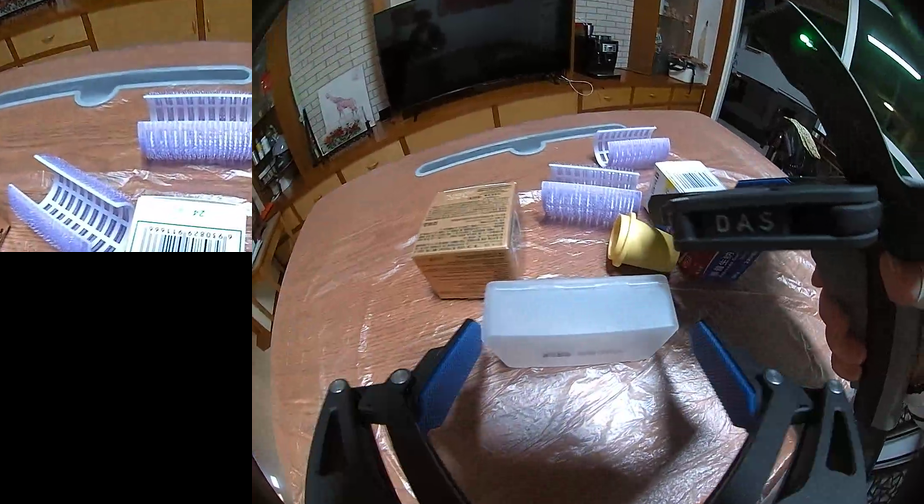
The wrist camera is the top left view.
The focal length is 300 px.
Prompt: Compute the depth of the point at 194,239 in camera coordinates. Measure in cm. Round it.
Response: Around 10 cm

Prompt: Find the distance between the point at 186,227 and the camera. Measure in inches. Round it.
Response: Around 4 in

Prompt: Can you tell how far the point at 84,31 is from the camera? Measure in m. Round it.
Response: Around 1.49 m

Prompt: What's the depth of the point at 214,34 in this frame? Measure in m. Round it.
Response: Around 1.46 m

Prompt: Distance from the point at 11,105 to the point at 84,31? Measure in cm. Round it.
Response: Around 130 cm

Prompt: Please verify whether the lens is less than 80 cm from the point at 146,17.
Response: No

